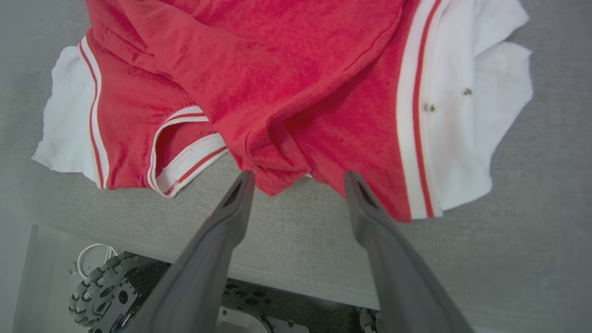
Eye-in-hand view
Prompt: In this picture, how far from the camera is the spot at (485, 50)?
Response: 13.1 cm

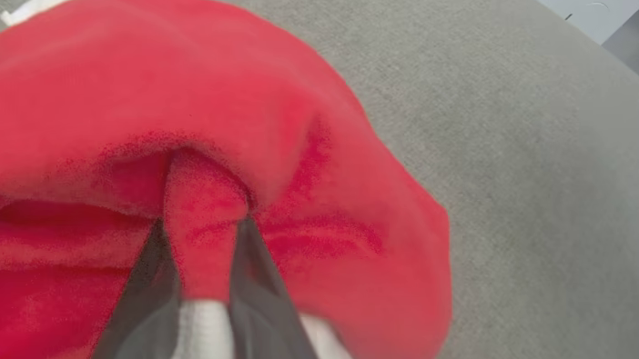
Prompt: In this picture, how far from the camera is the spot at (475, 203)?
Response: 25.6 cm

